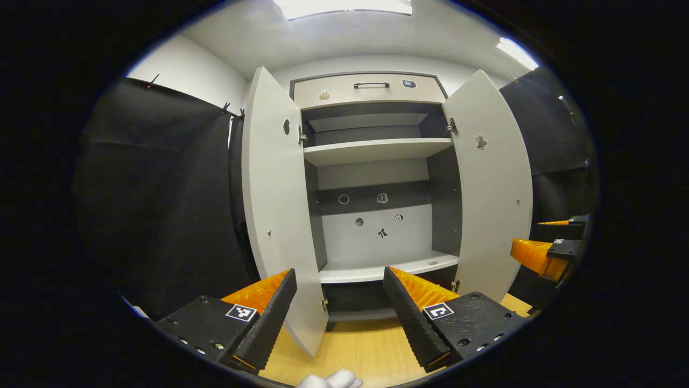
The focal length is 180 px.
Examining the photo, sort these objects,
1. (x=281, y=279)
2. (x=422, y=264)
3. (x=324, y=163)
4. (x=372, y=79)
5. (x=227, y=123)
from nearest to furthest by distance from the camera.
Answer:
(x=281, y=279)
(x=372, y=79)
(x=422, y=264)
(x=324, y=163)
(x=227, y=123)

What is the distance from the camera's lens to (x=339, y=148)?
0.438 m

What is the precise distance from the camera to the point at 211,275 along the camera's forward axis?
0.588 m

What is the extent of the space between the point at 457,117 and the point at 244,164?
52.1cm

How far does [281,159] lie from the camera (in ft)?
1.033

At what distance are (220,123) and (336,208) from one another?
906mm

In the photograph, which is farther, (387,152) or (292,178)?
(387,152)

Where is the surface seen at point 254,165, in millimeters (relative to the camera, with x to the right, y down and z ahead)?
(-125, -49, 219)

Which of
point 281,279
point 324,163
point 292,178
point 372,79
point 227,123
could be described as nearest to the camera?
point 281,279

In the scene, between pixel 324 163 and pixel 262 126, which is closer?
pixel 262 126

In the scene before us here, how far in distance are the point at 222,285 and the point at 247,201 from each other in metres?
0.846

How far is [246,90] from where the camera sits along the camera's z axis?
4.316 ft

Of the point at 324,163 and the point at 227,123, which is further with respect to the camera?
the point at 227,123

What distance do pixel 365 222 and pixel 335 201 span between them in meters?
0.162

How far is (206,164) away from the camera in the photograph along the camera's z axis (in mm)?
685

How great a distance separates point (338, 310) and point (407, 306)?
0.597 m

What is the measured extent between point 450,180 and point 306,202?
1.538 feet

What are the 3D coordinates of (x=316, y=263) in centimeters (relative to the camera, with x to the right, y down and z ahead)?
(-7.7, 22.0, 46.3)

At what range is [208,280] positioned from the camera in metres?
0.556

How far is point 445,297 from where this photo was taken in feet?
0.249

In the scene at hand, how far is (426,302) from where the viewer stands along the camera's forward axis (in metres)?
0.076

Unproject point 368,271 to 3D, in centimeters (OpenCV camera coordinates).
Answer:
(8.6, 28.7, 52.3)

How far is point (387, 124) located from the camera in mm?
642
